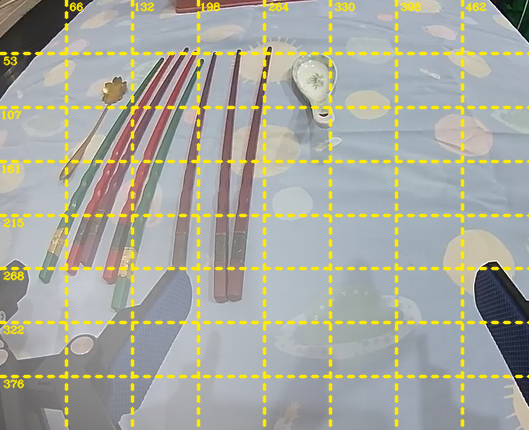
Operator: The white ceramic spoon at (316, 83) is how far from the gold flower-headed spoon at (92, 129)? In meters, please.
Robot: 0.200
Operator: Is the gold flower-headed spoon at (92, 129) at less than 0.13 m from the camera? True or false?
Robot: false
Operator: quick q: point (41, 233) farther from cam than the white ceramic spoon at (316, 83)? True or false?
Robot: false
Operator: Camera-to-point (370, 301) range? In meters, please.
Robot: 0.175
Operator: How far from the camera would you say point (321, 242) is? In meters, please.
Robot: 0.198
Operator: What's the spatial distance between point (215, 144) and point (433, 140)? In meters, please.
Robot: 0.159
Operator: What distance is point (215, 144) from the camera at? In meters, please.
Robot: 0.249
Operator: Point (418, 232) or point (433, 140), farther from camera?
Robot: point (433, 140)
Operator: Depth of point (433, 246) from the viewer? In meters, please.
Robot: 0.186
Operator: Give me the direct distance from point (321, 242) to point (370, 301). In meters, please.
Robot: 0.045
